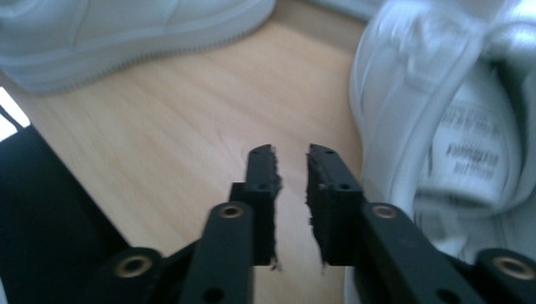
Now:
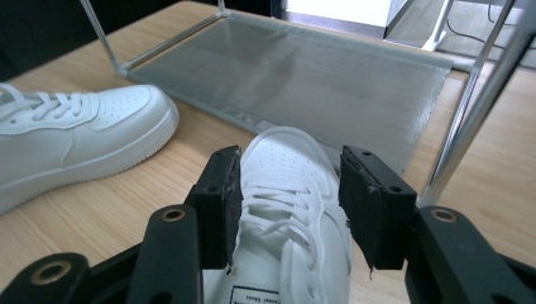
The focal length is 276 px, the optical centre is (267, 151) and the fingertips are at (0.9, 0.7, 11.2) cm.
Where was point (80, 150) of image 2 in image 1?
[185, 5]
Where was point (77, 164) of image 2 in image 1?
[181, 24]
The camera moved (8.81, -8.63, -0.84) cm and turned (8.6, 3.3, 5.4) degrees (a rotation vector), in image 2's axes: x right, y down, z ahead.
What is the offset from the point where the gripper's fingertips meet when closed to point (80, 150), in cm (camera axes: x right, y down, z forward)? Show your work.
Same point in image 1: (185, 5)
Lens distortion: small
Corrected for the turn = (185, 5) rotated by (-8.6, -3.3, -5.4) degrees = (162, 61)
Shift in y = 61 - 150 = -89 px
Pixels from centre = 61 - 151 = -90 px
Depth = (focal length * move down - pixels from centre * move ahead) / shift = (276 * (-8.63) - (-90) * (-0.84)) / (-89) = (-2381.88 - 75.6) / (-89) = -2457.48 / (-89) = 27.6 cm
Right of the camera ~ -18.9 cm
Down from the camera ~ -0.1 cm
Offset = (right, down, depth) - fingertips = (-18.9, -0.1, 27.6) - (0.9, 0.7, 11.2) = (-19.8, -0.8, 16.4) cm
Is that point where the fingertips would close? no
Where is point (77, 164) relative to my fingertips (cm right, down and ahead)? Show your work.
Same point in image 1: (181, 24)
Lens distortion: small
Corrected for the turn = (181, 24) rotated by (-8.6, -3.3, -5.4) degrees = (159, 78)
Shift in y = 78 - 164 = -86 px
Pixels from centre = 78 - 151 = -73 px
Depth = (focal length * move down - pixels from centre * move ahead) / shift = (276 * (-8.63) - (-73) * (-0.84)) / (-86) = (-2381.88 - 61.32) / (-86) = -2443.2 / (-86) = 28.4 cm
Right of the camera ~ -19.7 cm
Down from the camera ~ 1.3 cm
Offset = (right, down, depth) - fingertips = (-19.7, 1.3, 28.4) - (0.9, 0.7, 11.2) = (-20.6, 0.6, 17.2) cm
Is that point where the fingertips would close? no
